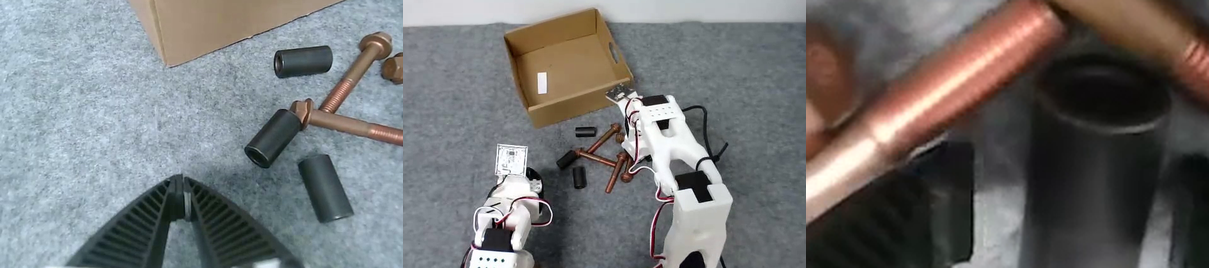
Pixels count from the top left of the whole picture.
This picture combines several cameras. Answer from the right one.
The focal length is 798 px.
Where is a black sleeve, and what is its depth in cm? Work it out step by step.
Position in the image: (1092, 183)
Edges: (1026, 180), (1155, 194)
Size in pixels = sqrt((1155 - 1026)**2 + (194 - 180)**2) = 130 px
Physical size ~ 1.7 cm
Distance from the camera = focal length * physical size / size in pixels = 798 * 1.7 / 130 = 10.4 cm
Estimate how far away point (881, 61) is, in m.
0.11
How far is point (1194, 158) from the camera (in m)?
0.12
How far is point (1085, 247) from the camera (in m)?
0.11
